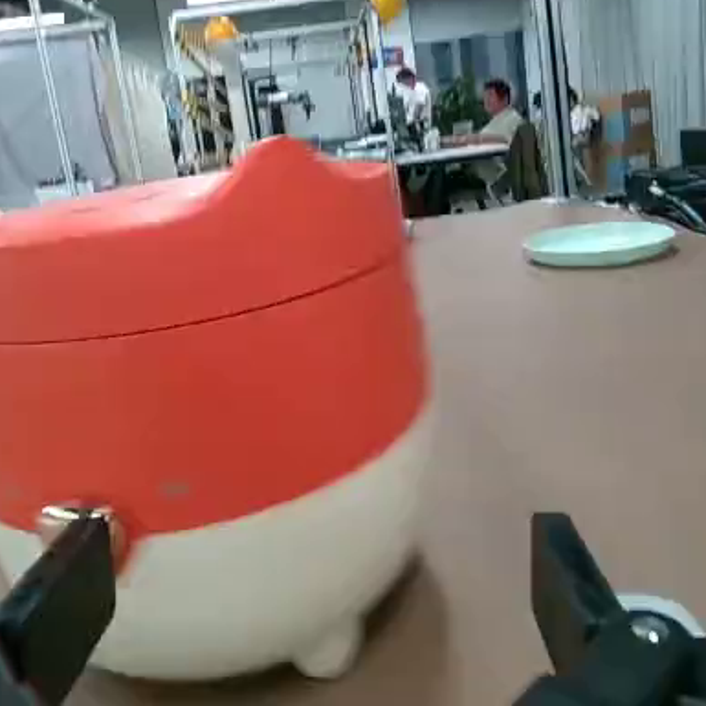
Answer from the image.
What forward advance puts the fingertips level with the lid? Depth-wise, along the approach, the lid lies in front of the fingers by 4.1 centimetres.
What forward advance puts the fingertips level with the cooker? Depth-wise, along the approach, the cooker lies in front of the fingers by 4.5 centimetres.
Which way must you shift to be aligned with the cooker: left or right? The side of the gripper that the cooker is on is the left.
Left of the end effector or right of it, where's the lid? From the hand's current position, the lid is to the left.
